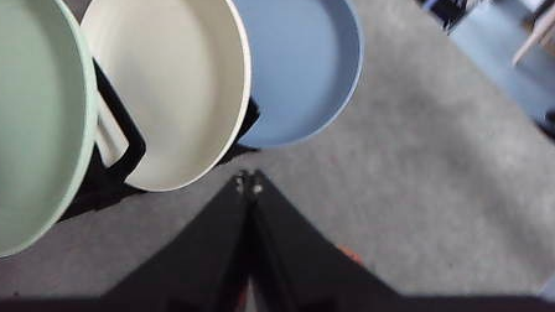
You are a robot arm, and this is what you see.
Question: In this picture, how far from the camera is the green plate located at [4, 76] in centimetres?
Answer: 41.9 cm.

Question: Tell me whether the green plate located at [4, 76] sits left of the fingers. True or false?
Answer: True.

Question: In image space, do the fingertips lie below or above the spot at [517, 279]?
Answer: Above.

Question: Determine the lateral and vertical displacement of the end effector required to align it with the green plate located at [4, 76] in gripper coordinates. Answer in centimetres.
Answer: Left: 18.2 cm / down: 7.6 cm.

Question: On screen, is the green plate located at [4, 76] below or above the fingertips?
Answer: Above.

